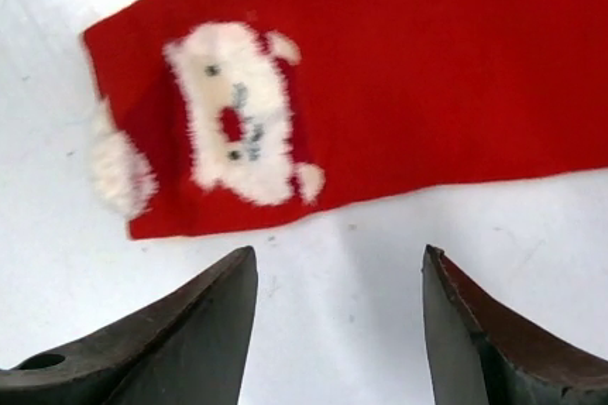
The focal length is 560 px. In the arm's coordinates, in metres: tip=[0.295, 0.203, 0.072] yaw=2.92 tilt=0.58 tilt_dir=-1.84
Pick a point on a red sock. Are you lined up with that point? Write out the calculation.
Red sock: pixel (278, 98)
Spot straight below the gripper: (338, 199)
Error right in the picture ≈ -0.020 m
Error up in the picture ≈ 0.038 m
Picture right, in the arm's axes = (cos(yaw), sin(yaw)) = (cos(2.92), sin(2.92)) = (-0.976, 0.220)
Picture up, in the arm's axes = (-sin(yaw), cos(yaw)) = (-0.220, -0.976)
Move = error right · picture right + error up · picture up = -0.020 · (-0.976, 0.220) + 0.038 · (-0.220, -0.976) = (0.011, -0.041) m
Goal = tip + move = (0.295, 0.203) + (0.011, -0.041) = (0.306, 0.162) m
Distance to move = √(0.011² + (-0.041)²) = 0.042 m
Lined up (within 0.02 m)? 0.042 ≥ 0.02, so no
